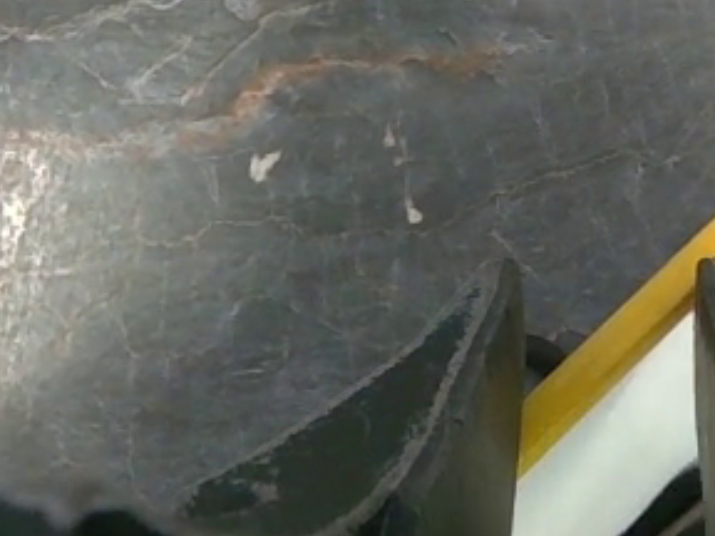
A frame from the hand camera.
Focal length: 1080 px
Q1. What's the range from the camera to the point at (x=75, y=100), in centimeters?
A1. 32 centimeters, roughly.

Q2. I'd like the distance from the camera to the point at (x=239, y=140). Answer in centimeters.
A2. Approximately 33 centimeters.

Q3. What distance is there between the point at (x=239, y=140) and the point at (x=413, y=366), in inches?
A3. approx 9 inches

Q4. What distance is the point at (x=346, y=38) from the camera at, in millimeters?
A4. I'd say 330 millimeters.

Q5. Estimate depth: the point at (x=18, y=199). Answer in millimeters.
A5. Maybe 325 millimeters.

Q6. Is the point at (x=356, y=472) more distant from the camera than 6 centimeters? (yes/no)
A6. Yes.

